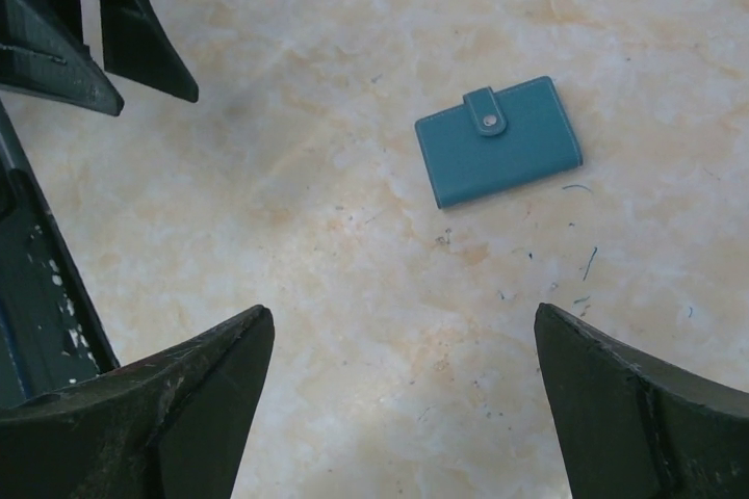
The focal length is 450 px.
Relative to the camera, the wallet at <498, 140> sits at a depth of 0.32 metres.
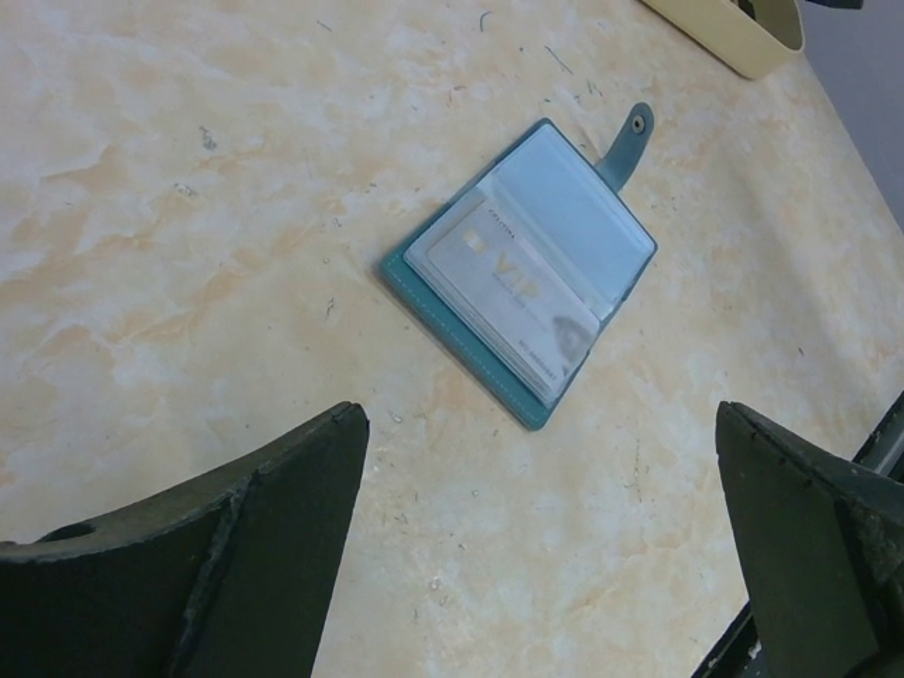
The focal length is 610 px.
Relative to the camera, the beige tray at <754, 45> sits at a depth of 0.48 metres.
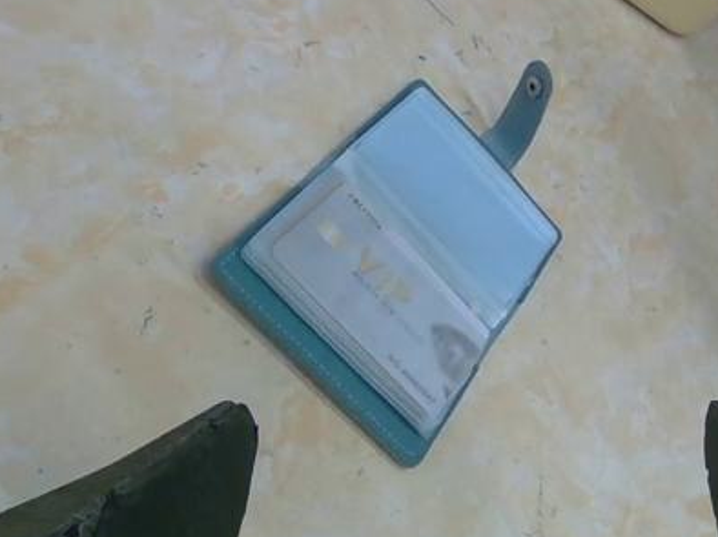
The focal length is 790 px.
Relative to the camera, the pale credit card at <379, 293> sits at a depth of 0.30 metres.
